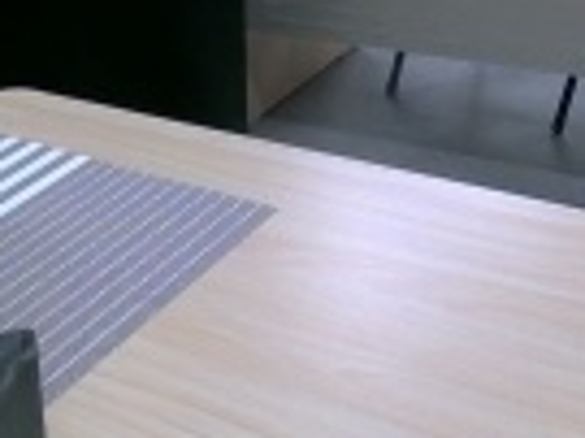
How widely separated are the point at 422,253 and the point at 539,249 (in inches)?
2.40

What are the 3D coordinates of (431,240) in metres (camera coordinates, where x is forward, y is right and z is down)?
(0.511, 0.075, 0.013)

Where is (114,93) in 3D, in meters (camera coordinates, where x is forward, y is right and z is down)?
(1.819, -0.334, -0.232)

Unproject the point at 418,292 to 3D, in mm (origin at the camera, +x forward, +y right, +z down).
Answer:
(471, 63, 38)

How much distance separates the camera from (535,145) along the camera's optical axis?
6.453 feet

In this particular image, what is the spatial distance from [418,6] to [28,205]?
130.9 centimetres

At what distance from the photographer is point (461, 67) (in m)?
2.327

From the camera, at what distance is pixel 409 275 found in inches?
19.05

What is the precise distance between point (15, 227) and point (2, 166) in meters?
0.083

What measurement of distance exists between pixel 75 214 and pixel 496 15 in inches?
49.98

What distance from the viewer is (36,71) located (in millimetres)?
1909

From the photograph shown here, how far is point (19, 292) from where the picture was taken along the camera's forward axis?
1.655ft

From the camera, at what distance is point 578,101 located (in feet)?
6.898

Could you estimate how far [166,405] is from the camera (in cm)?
41.7

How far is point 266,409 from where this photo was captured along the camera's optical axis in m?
0.409

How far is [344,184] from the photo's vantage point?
0.572 metres
